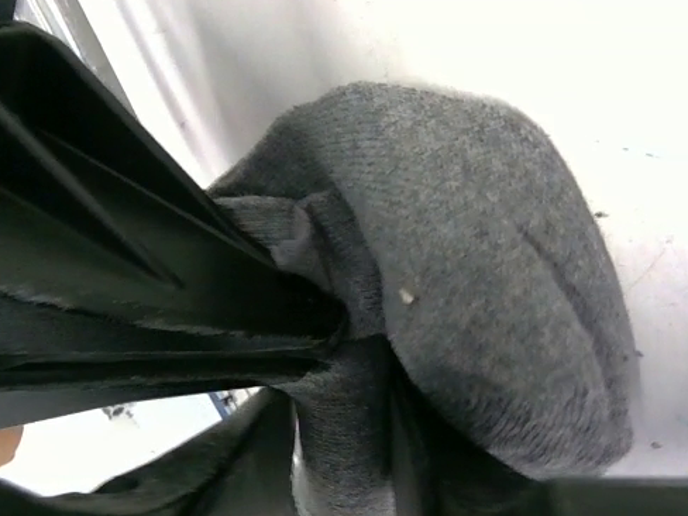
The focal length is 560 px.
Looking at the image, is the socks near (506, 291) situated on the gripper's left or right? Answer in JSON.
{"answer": "right"}
